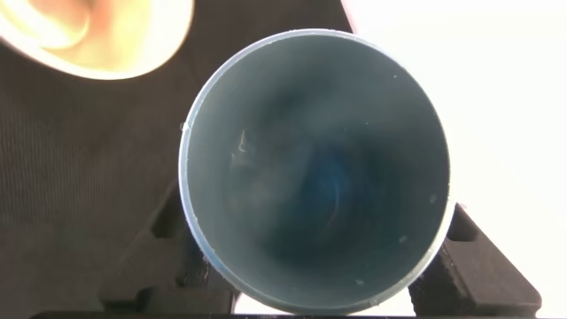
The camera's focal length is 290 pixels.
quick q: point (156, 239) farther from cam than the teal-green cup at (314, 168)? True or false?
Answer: false
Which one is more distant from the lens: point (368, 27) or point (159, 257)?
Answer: point (368, 27)
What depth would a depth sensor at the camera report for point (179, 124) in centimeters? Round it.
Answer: 25
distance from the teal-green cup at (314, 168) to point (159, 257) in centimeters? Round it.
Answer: 8
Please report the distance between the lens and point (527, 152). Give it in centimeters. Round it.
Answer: 41
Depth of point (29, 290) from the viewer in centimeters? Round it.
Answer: 20
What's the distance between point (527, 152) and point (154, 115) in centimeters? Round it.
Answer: 49
